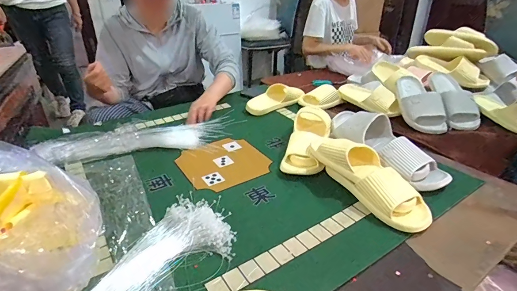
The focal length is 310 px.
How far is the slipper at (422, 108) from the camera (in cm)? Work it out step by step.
Edge pixels: (417, 78), (417, 130)
Real size across the view ~ 16.2 cm
Size in the image = 130 - 78 = 52 px
Depth = focal length * real size / size in the image = 310 * 16.2 / 52 = 96.6 cm
